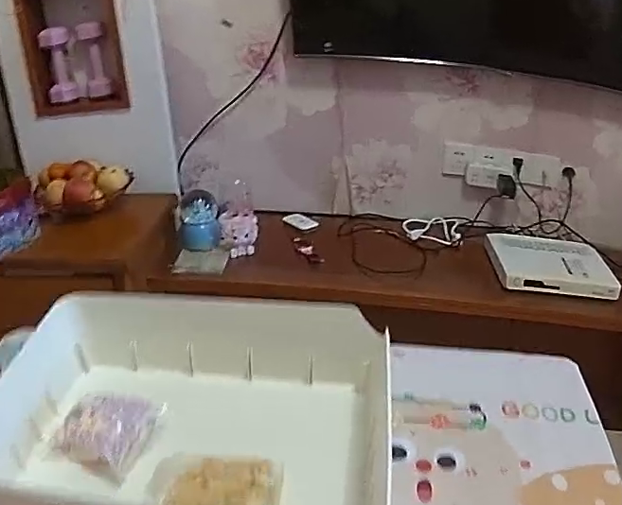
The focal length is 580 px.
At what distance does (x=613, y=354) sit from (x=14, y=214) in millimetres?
1477

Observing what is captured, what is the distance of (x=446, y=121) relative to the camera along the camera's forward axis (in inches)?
60.14

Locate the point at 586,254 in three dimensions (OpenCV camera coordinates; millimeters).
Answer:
(749, -30, 1444)

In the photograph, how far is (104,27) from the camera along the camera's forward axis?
1.417m

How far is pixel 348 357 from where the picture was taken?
539 millimetres

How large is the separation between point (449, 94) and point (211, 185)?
727 mm

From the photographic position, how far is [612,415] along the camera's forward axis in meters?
1.395

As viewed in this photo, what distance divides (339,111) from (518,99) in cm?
49.3

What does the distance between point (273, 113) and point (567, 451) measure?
1.256 m

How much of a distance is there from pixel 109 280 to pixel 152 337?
735 mm

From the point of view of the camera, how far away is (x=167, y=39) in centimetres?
148.3

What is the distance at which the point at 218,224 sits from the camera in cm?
147.6

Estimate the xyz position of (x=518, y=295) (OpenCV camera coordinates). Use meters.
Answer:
(0.499, 0.080, 1.326)

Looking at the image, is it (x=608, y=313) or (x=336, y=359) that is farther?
(x=608, y=313)

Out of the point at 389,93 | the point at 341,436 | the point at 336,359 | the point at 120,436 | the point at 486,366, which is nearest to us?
the point at 120,436

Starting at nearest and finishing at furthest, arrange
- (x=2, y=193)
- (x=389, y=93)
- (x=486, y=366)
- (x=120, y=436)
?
(x=120, y=436) → (x=486, y=366) → (x=2, y=193) → (x=389, y=93)

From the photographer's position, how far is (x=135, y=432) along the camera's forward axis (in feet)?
1.501

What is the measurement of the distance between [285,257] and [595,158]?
0.942m

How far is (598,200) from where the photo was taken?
1560mm

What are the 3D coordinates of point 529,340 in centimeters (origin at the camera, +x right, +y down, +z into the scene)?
(53.4, 18.3, 132.0)

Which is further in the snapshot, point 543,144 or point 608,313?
point 543,144

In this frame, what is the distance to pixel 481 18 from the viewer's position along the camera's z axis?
134.0 centimetres

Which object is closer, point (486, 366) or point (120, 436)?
point (120, 436)
